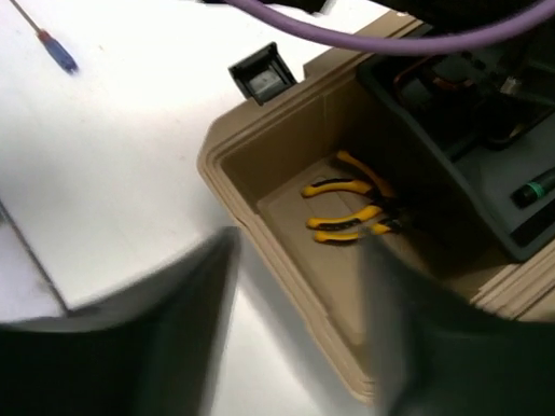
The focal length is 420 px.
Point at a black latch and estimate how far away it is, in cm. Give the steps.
Position in the image: (263, 75)
Edges: (240, 89), (284, 63)
Size in pixels = sqrt((284 - 240)^2 + (89 - 63)^2) = 51 px
True size: about 4.7 cm
Depth = focal length * true size / size in pixels = 420 * 4.7 / 51 = 38.7 cm
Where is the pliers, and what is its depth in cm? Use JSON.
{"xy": [328, 229], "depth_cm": 48.1}
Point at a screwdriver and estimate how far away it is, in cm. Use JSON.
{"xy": [59, 54], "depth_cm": 55.0}
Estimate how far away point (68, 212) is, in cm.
50.2
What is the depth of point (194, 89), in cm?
54.3
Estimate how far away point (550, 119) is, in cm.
38.8
